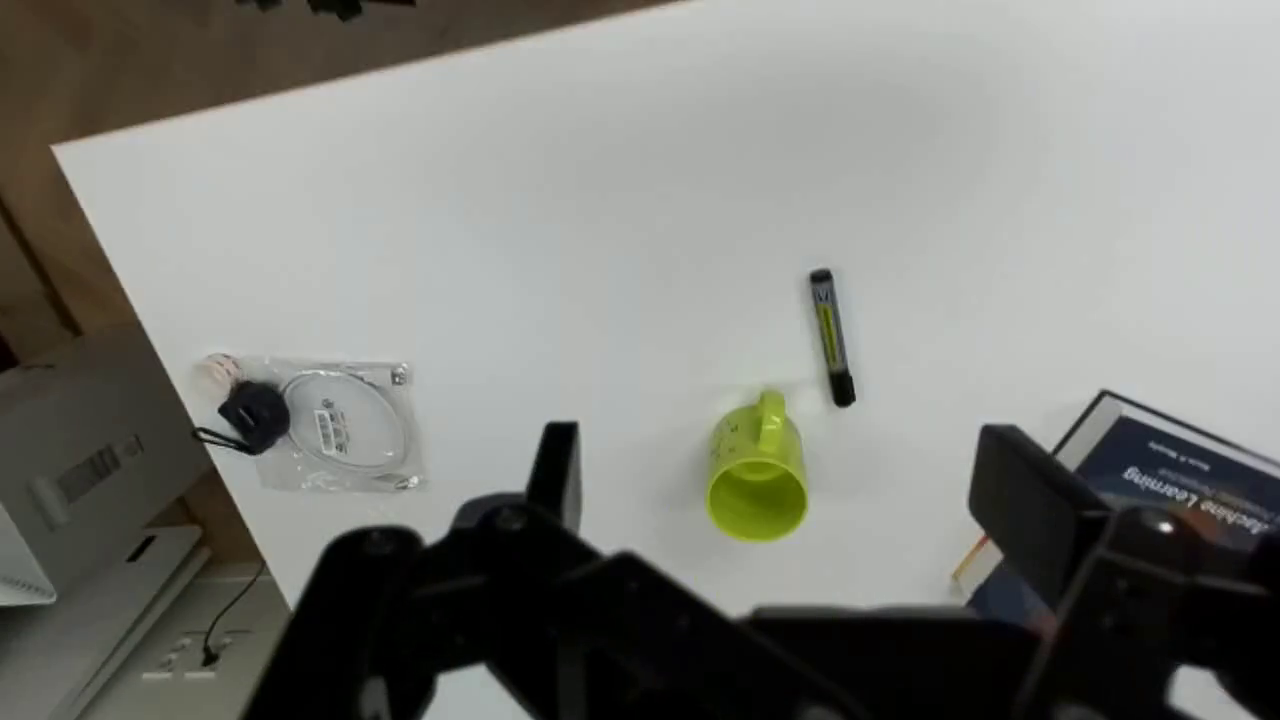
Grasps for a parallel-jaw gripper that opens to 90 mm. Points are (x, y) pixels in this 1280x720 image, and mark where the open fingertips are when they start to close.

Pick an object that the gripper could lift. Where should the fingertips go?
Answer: [[808, 345], [857, 336]]

